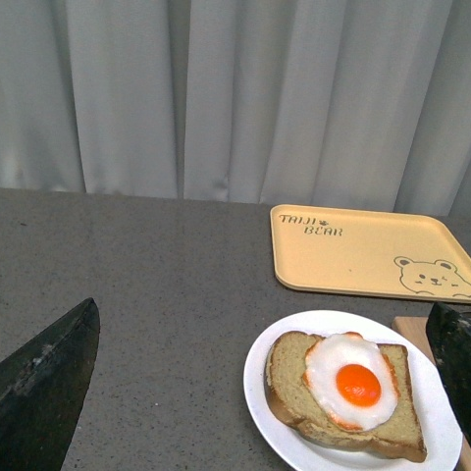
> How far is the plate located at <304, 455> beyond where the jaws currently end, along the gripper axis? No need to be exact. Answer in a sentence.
Along where the gripper points, the separation between its tips and the plate located at <304, 455> is 11 cm.
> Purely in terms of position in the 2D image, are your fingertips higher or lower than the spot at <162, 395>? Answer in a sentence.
In the 2D image, the fingertips appear higher than the spot at <162, 395>.
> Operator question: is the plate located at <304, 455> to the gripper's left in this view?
no
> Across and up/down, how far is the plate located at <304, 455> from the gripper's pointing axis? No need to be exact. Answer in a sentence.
In the gripper's frame, pointing the fingers straight at the plate located at <304, 455> calls for a shift of 6 cm right and 25 cm down.
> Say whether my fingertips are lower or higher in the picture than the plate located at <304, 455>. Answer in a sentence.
In the picture, the fingertips appear higher than the plate located at <304, 455>.
